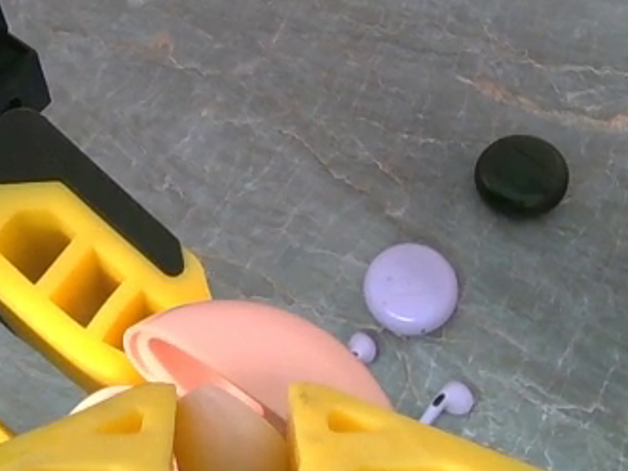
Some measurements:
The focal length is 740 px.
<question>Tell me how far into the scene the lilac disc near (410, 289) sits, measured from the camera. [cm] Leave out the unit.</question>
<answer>38.8</answer>
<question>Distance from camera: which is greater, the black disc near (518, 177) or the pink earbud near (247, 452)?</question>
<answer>black disc</answer>
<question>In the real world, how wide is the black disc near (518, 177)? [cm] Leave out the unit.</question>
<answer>4.8</answer>
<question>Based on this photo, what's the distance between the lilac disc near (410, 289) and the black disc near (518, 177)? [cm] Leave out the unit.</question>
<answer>8.7</answer>
